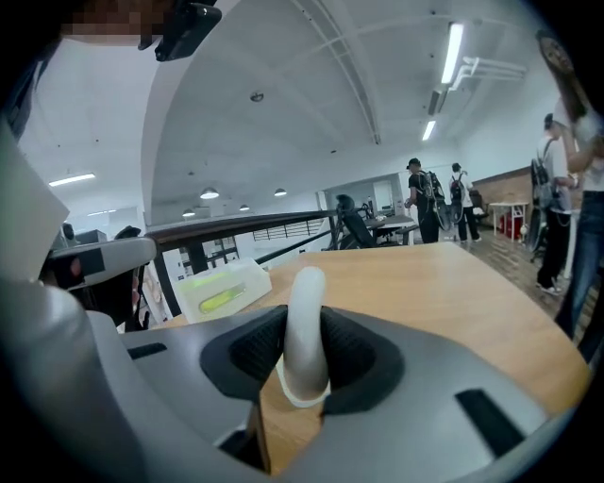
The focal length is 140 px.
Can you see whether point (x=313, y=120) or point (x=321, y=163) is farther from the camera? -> Point (x=321, y=163).
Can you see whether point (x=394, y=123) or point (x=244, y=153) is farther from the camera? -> Point (x=244, y=153).
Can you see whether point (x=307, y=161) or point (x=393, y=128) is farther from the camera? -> Point (x=307, y=161).
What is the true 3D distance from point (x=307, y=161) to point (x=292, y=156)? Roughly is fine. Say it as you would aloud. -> Eighty-three centimetres.
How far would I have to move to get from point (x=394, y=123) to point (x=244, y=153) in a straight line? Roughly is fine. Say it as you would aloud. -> Four hundred sixty-seven centimetres.
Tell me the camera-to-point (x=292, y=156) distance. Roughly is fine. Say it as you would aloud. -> Four hundred ninety-one centimetres.
